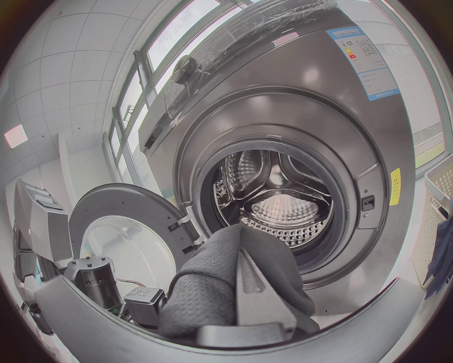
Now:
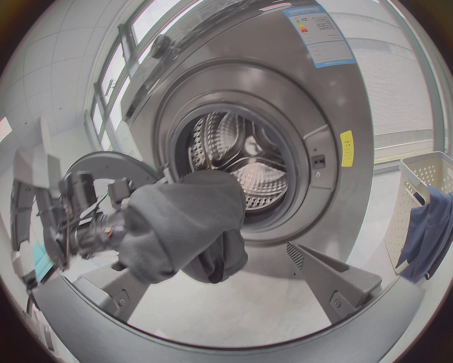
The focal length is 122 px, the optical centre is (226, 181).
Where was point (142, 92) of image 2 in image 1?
[164, 122]
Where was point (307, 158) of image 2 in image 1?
[356, 199]
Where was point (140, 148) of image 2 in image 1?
[159, 180]
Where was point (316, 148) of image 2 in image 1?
[367, 188]
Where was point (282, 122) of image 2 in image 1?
[332, 161]
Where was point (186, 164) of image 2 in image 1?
[211, 200]
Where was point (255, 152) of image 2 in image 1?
[280, 182]
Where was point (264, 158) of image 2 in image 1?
[292, 190]
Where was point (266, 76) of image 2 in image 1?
[314, 108]
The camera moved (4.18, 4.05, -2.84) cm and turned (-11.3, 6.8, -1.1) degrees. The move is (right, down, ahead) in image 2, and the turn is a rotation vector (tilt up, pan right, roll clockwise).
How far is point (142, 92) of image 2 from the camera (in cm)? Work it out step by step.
In image 1: (164, 122)
Lens distortion: too large to triangulate
Estimated depth ≈ 23.3 cm
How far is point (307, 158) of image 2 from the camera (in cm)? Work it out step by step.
In image 1: (356, 199)
Lens distortion: too large to triangulate
Estimated depth ≈ 17.7 cm
